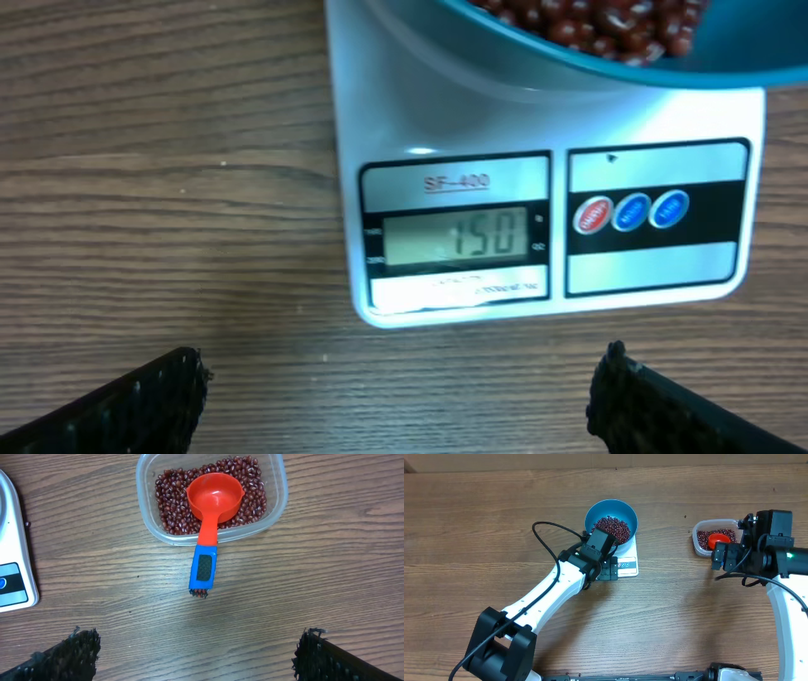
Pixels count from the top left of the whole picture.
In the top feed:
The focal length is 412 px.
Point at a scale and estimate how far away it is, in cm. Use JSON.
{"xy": [377, 114], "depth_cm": 14.1}
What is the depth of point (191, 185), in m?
0.16
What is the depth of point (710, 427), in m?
0.06
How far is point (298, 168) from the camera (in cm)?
16.2
